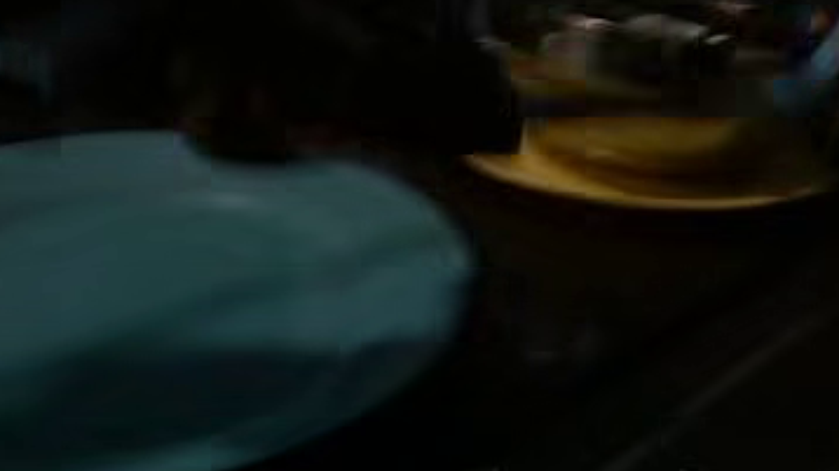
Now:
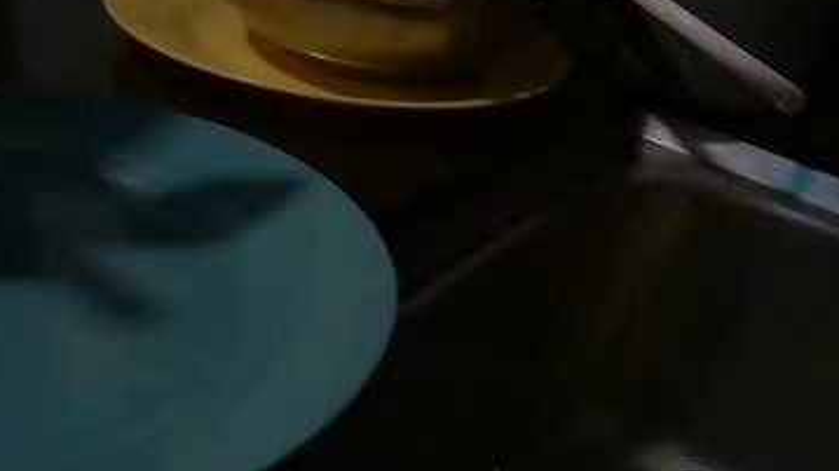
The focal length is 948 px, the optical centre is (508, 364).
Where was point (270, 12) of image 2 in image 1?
[559, 117]
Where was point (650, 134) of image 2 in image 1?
out of view
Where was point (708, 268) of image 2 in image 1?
out of view
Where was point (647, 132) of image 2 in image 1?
out of view
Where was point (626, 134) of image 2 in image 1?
out of view
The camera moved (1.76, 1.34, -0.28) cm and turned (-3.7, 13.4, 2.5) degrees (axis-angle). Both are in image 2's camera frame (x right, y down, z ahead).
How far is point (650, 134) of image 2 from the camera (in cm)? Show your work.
Same point in image 1: out of view, so can't triangulate
Depth by eye ≈ 48.2 cm
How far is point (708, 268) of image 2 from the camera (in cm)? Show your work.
Same point in image 1: out of view, so can't triangulate
Depth by eye ≈ 49.0 cm
